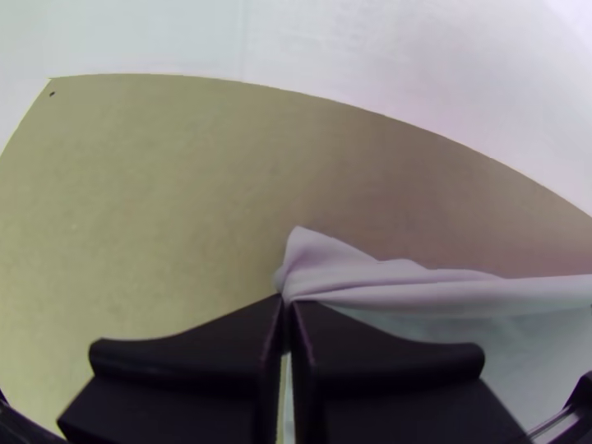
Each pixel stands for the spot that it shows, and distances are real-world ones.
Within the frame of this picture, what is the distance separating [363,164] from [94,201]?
0.190 meters

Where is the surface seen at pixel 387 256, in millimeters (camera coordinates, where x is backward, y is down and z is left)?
(-175, 22, -59)

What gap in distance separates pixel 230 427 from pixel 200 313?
12.0cm

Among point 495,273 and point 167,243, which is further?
point 495,273

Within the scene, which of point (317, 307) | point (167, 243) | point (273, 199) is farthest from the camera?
point (273, 199)

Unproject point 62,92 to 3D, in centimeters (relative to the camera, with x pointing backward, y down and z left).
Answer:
(-18.3, -12.8, 22.6)

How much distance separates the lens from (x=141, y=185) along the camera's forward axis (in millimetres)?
164

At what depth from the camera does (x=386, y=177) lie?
0.655 feet

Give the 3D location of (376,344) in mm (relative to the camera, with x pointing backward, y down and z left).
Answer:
(-52, 25, -16)

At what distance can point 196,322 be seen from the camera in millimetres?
139

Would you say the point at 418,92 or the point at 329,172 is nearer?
the point at 329,172

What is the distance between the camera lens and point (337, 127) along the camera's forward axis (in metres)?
0.210

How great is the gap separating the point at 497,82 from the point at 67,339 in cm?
38.6

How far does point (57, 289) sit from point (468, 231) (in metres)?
0.295

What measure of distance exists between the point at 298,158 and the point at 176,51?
0.510ft

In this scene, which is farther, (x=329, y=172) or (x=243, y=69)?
(x=243, y=69)

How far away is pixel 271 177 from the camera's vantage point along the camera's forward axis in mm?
182

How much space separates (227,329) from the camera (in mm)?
63

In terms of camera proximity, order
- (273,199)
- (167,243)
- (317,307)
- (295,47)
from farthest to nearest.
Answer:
(295,47), (273,199), (167,243), (317,307)

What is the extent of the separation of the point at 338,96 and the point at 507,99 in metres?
0.174

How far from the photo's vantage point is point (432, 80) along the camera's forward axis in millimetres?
210

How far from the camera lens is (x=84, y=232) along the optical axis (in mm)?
144

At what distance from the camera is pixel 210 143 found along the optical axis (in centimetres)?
18.4
